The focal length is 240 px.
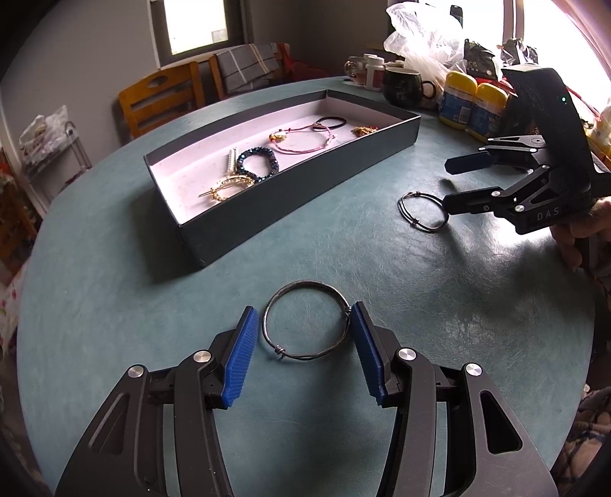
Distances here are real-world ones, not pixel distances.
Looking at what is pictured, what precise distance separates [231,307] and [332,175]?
132 mm

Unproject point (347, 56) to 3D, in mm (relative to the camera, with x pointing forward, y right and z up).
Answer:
(912, 220, 1042)

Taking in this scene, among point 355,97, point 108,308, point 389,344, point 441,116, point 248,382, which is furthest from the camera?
point 441,116

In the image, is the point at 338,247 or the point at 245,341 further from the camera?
the point at 338,247

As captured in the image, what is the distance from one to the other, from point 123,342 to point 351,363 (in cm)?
14.9

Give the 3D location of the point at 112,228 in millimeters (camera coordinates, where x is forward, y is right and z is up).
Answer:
(194, -214, 27)

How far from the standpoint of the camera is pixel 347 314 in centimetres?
12.9

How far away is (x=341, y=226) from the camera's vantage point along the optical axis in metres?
0.174

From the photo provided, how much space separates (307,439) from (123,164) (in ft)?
1.528

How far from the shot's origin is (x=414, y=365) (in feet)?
0.222

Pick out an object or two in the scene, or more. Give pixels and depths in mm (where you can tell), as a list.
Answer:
- dark open box (306, 180): 172 mm
- plastic bag (424, 38)

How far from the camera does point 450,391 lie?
0.196 ft

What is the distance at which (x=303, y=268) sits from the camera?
0.496 ft

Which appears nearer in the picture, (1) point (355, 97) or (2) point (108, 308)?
(2) point (108, 308)

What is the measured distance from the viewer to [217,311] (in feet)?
0.439

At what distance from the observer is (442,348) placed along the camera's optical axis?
111 mm

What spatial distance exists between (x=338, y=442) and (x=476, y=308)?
11.7 centimetres

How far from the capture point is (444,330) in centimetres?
11.7
